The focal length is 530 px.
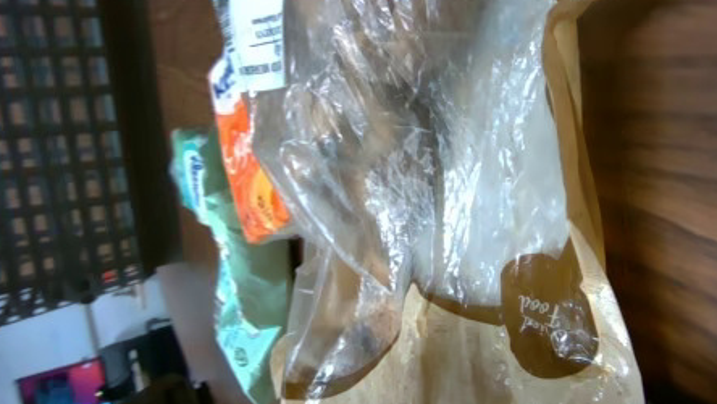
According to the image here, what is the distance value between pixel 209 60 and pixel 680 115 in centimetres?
31.8

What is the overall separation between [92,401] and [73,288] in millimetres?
2542

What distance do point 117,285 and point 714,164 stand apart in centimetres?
59.7

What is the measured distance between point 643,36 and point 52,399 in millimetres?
3203

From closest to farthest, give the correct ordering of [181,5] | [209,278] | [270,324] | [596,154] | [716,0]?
1. [716,0]
2. [596,154]
3. [270,324]
4. [181,5]
5. [209,278]

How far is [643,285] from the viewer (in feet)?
0.270

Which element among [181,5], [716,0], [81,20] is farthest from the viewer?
[81,20]

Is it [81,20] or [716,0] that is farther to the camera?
[81,20]

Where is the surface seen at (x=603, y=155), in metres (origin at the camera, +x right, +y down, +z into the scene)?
(0.042, -0.008, 0.087)

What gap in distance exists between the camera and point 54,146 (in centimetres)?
52.6

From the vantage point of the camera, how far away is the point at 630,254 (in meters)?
0.084

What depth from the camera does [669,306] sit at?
3.09 inches

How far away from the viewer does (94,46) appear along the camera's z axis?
1.746 feet

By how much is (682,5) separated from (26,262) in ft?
1.931

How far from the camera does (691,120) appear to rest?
2.81 inches

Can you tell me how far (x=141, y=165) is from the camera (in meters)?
0.570

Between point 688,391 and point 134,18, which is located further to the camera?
point 134,18

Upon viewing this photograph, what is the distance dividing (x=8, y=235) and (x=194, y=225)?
17.1 centimetres

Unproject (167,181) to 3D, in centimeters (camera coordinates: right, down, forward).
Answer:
(-20.4, -2.1, 58.8)

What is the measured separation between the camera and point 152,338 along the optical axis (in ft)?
11.235

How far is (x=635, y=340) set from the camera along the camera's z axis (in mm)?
86

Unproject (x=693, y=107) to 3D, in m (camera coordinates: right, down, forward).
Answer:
(0.048, -0.014, 0.071)

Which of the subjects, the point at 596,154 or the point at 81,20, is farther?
the point at 81,20
